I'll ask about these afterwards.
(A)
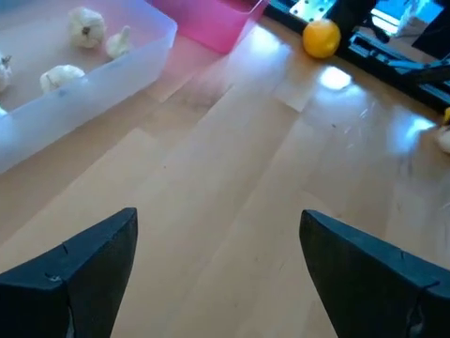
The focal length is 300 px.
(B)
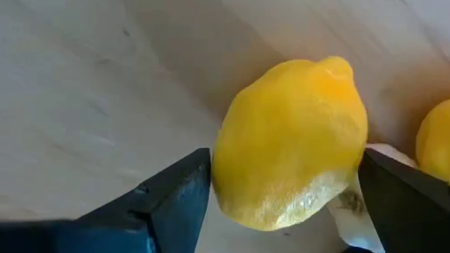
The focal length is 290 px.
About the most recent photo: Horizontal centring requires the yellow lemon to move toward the left.
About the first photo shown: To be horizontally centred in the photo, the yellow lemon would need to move left.
